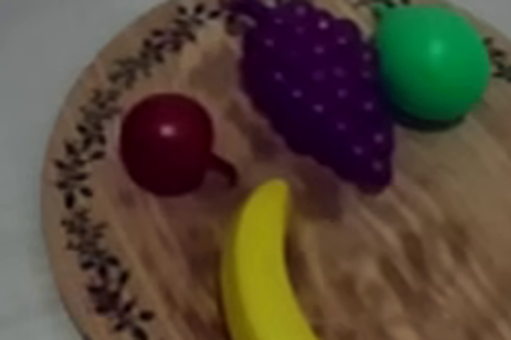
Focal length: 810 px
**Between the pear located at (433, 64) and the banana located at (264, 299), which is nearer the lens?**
The banana, by the look of it.

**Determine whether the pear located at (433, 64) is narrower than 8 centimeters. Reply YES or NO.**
YES.

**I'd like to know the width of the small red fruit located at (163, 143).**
Around 4.7 centimeters, I'd say.

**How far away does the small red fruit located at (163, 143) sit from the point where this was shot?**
Around 37.5 centimeters.

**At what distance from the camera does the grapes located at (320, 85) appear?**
Estimated at 39.3 centimeters.

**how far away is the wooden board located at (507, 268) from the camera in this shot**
Roughly 40.8 centimeters.

